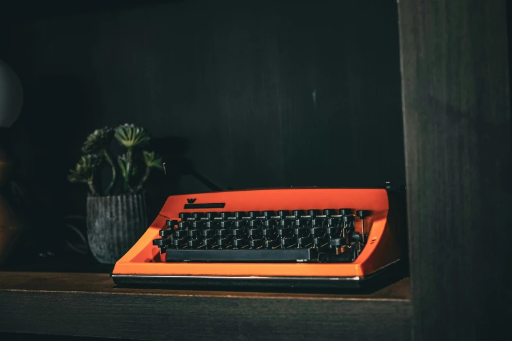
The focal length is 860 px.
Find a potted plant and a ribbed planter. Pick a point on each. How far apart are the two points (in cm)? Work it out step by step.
Potted plant: pixel (129, 196), depth: about 133.2 cm
Ribbed planter: pixel (115, 225), depth: about 132.2 cm
Difference in the image plane: about 4.7 cm
Depth difference = 133.2 - 132.2 = 1.0 cm
Straight-line distance = sqrt(difference in the image plane^2 + depth difference^2) = sqrt(4.7^2 + 1.0^2) = 4.8 cm
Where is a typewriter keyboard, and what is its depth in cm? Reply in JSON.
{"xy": [265, 236], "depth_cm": 108.7}
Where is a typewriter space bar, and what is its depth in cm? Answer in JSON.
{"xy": [241, 254], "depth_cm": 104.9}
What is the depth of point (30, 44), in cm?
157.5
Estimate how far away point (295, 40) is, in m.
1.388
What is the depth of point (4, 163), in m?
1.357
